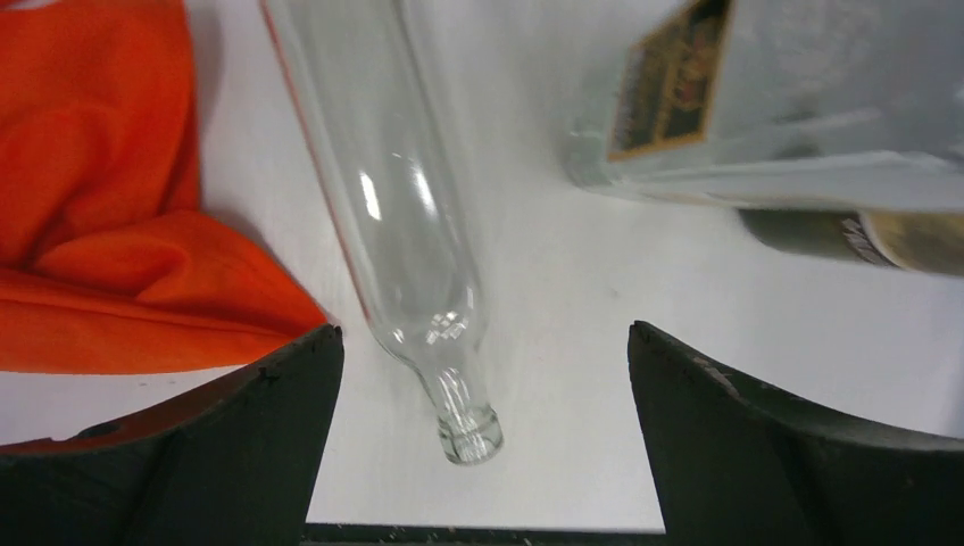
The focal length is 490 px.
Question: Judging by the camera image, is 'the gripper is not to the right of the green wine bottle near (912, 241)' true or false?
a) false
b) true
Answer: b

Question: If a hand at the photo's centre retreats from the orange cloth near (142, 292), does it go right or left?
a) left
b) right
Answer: b

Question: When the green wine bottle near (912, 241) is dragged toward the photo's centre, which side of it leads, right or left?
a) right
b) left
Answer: b

